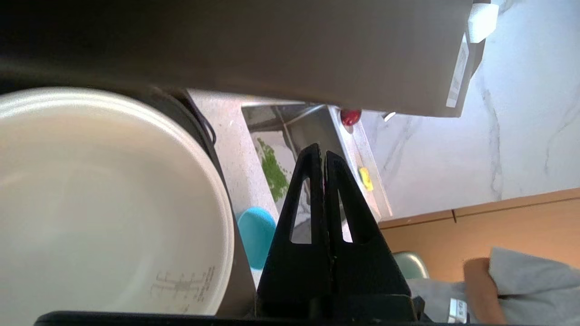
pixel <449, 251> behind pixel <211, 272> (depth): 1.27 m.
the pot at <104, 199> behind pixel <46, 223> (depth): 0.05 m.
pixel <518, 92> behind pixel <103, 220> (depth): 0.57 m.
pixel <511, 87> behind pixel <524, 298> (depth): 0.23 m.
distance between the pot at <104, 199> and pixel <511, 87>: 1.08 m.
